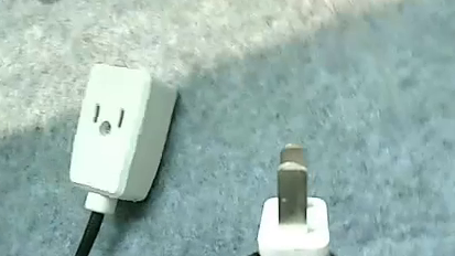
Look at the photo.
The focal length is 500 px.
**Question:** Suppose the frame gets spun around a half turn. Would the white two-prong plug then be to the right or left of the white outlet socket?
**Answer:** left

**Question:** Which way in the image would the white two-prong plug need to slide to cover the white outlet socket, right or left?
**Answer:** left

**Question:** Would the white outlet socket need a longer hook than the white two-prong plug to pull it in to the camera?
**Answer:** yes

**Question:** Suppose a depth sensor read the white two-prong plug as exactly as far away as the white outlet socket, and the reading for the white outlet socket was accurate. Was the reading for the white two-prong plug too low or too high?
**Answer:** too high

